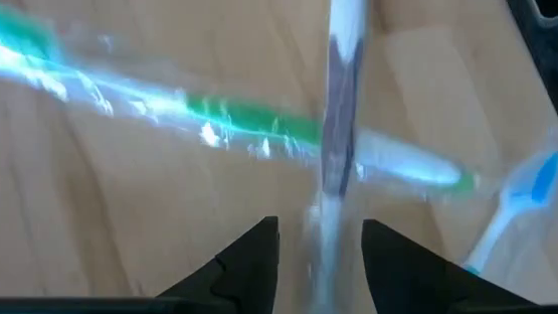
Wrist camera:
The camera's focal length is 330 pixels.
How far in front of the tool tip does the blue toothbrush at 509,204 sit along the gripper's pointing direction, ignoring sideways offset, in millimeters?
42 millimeters.
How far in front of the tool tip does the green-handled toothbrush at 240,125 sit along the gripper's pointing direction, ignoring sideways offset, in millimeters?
20 millimeters.
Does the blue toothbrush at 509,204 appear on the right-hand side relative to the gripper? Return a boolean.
True
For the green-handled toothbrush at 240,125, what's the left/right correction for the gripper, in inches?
1.1 inches to the left.
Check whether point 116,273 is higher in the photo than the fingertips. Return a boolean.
False.
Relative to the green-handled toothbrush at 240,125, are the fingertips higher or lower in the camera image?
Lower.
